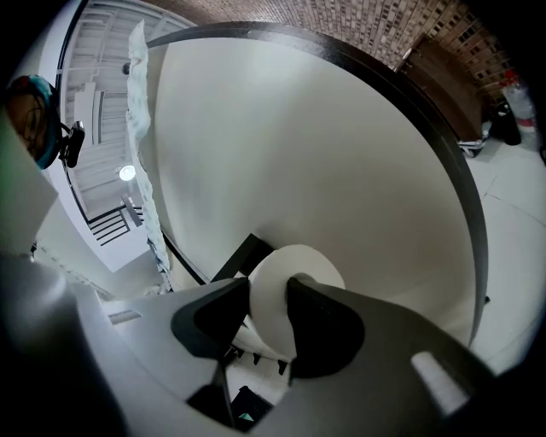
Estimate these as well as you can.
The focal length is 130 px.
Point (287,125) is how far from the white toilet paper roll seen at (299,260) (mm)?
They're about 120 mm apart.
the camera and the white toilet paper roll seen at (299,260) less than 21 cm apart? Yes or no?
Yes
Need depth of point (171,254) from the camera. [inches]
It's roughly 28.0 in from the lens.
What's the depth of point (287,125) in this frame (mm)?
102 mm or so.
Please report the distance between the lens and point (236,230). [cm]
22.6 cm from the camera.
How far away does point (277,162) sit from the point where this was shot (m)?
About 0.126 m.
